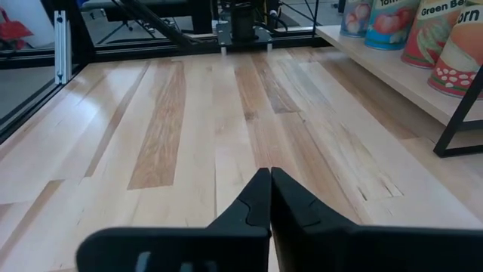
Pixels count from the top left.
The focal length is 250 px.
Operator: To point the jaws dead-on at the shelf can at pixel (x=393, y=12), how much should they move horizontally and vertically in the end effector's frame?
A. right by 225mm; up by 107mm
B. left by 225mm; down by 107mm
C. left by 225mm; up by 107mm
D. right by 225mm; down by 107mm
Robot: A
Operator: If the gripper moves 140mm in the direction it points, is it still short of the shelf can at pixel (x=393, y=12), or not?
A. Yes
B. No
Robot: A
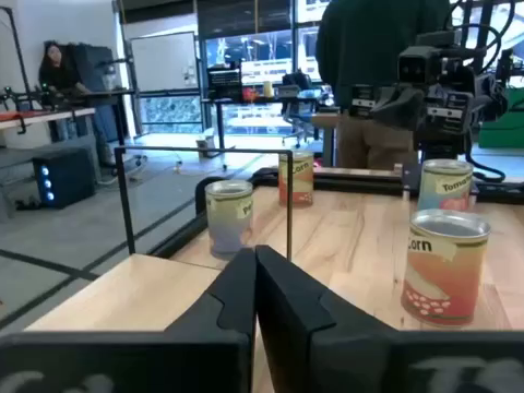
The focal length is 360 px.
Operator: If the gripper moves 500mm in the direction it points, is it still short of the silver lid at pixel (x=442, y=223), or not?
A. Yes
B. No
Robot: B
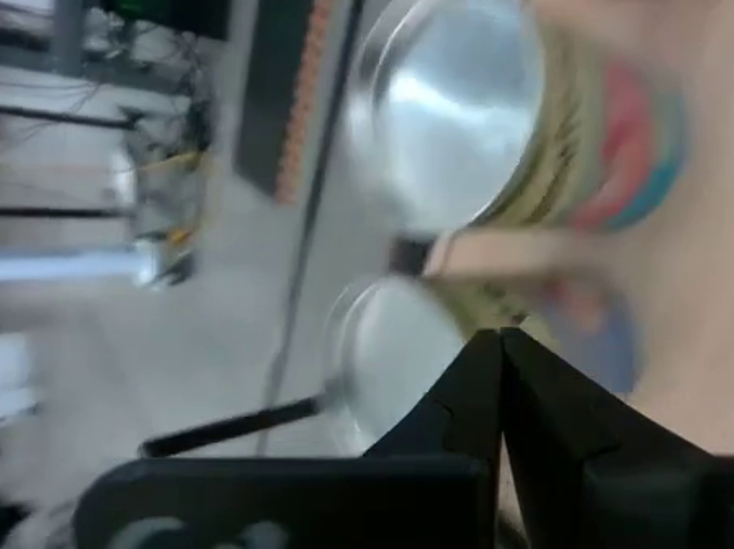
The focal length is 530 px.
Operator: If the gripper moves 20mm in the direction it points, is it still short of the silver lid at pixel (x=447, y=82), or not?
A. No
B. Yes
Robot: B
